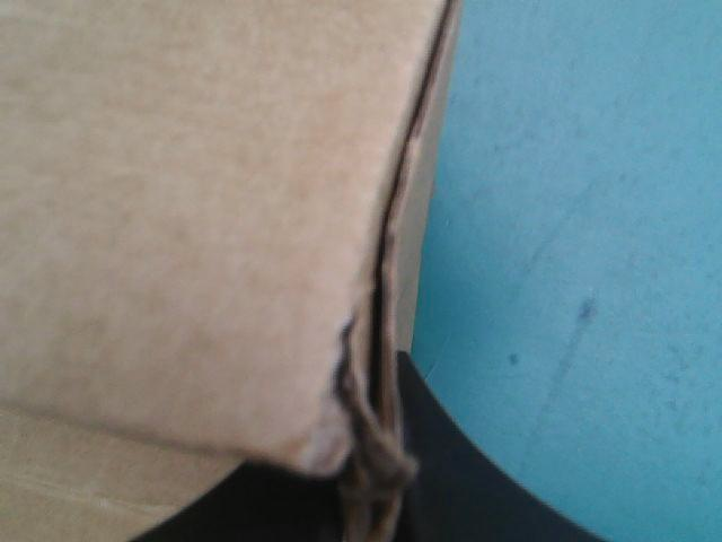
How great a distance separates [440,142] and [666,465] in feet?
0.562

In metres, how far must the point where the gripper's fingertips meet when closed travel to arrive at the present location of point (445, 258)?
0.139

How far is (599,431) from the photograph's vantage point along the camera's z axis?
0.808 ft

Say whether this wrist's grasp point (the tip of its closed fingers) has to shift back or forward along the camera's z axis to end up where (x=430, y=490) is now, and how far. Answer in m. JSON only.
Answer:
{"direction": "back", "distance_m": 0.052}

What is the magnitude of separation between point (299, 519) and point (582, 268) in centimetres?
21.2

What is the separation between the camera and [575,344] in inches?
9.72

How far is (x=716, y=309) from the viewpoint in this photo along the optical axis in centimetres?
23.9

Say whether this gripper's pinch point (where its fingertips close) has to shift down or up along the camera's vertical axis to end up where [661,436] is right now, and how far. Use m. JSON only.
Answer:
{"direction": "down", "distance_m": 0.050}

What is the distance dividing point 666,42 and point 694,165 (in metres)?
0.054

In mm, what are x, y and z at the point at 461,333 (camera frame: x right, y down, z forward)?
(46, 40, 253)

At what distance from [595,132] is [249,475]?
0.724 feet

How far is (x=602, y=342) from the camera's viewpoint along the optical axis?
0.245 metres

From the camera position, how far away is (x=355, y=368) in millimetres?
91

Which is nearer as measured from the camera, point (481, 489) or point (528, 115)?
point (481, 489)

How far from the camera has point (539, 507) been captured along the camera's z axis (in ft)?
0.221

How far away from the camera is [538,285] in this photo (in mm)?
248

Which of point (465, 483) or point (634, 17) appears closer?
point (465, 483)

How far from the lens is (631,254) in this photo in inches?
9.57

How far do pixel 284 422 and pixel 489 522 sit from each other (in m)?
0.033

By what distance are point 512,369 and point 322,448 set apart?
0.187m

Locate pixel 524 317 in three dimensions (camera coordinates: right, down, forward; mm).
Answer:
(73, 32, 249)

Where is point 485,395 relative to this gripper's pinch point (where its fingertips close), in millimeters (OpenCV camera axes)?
(55, 36, 130)

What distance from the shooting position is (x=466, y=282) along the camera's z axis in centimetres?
25.2

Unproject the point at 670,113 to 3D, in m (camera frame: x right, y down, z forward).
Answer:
(0.133, -0.056, 0.240)

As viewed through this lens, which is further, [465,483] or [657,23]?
[657,23]
